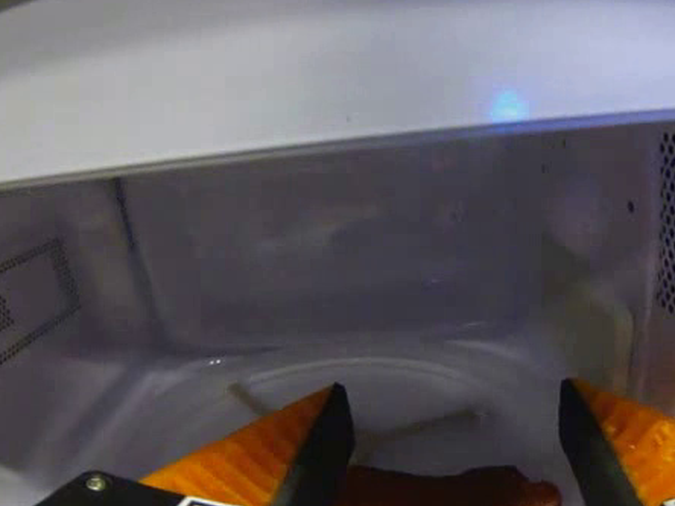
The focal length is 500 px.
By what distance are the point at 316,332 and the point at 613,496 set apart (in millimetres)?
252

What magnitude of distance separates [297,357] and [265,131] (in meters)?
0.283

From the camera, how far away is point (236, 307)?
1.073ft

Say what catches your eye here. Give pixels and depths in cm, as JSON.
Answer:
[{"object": "white microwave oven", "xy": [383, 55], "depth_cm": 4.7}]

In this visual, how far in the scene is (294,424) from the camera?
0.141 metres

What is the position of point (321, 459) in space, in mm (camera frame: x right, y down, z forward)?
(-8, 68, 129)

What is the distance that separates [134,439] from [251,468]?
18.3 centimetres

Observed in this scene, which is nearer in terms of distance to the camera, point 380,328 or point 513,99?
point 513,99

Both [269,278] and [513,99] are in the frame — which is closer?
[513,99]

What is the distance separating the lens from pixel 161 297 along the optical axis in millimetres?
330

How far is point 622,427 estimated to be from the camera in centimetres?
10.8

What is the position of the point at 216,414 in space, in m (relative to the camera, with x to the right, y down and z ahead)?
(-0.078, 0.114, 0.279)

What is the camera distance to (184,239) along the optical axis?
0.312m

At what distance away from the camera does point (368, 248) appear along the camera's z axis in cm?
29.8

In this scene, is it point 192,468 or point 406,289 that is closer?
point 192,468

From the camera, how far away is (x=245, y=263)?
31.3cm

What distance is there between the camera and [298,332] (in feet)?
1.072

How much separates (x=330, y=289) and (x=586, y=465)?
0.219 meters
